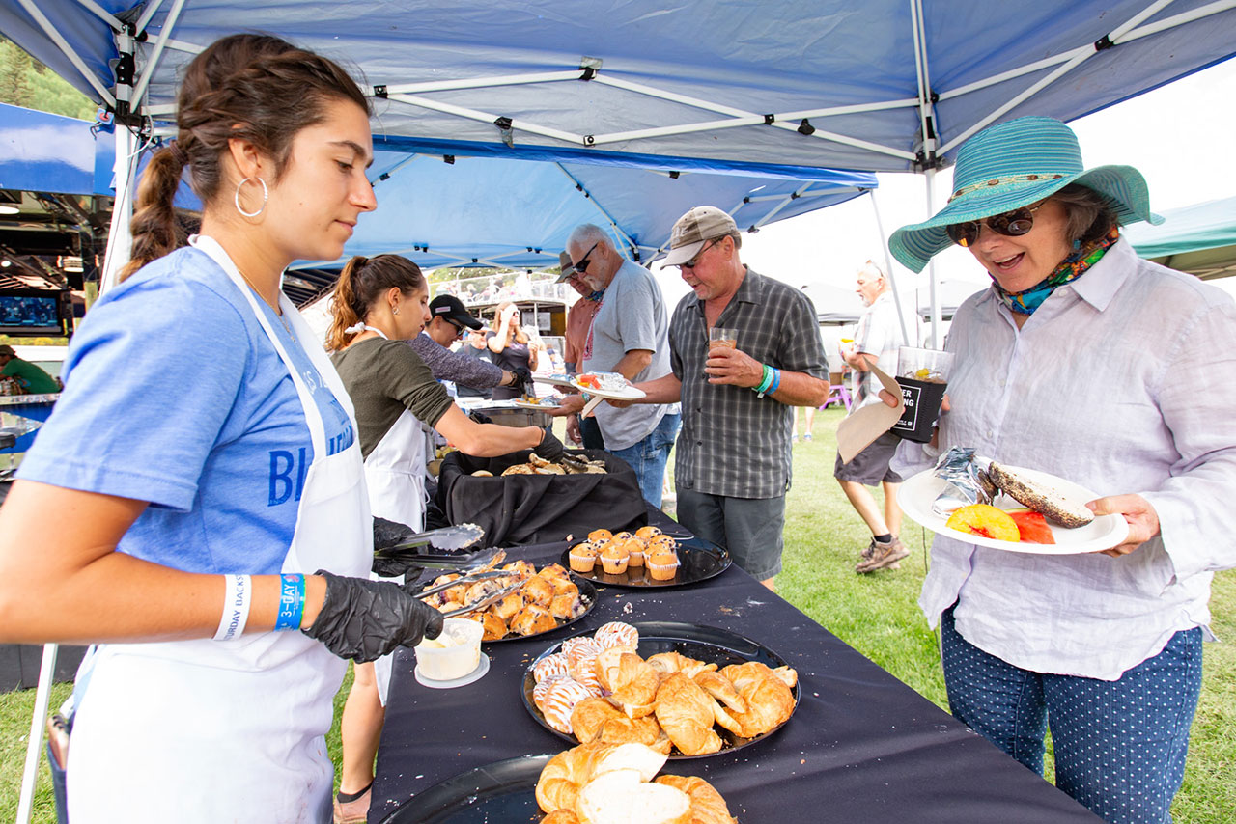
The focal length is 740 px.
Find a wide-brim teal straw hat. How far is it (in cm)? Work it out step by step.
Position in the image: (1018, 181)
Opposite edges: (888, 238), (1136, 170)
Size in the image = √((1136 - 888)² + (238 - 170)²) = 257 px
Physical size ≈ 38.4 cm
Depth = focal length × physical size / size in the image = 740 × 38.4 / 257 = 110.6 cm
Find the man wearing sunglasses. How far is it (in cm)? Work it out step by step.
Position in the image: (736, 392)
Opposite edges: (720, 210), (750, 573)
Size in the image = √((750 - 720)² + (573 - 210)²) = 364 px
Physical size ≈ 101.3 cm
Depth = focal length × physical size / size in the image = 740 × 101.3 / 364 = 205.9 cm
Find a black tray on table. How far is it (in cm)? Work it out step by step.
Position in the image: (691, 648)
Opposite edges: (525, 675), (788, 664)
Size in the image = √((788 - 525)² + (675 - 664)²) = 263 px
Physical size ≈ 40.4 cm
Depth = focal length × physical size / size in the image = 740 × 40.4 / 263 = 113.7 cm
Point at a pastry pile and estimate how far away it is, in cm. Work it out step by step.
Position in the image: (657, 693)
Opposite edges: (535, 681), (793, 708)
Size in the image = √((793 - 535)² + (708 - 681)²) = 259 px
Physical size ≈ 33.2 cm
Depth = focal length × physical size / size in the image = 740 × 33.2 / 259 = 94.9 cm
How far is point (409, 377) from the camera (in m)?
1.700
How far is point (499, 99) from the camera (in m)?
2.477
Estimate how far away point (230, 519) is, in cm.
78.9
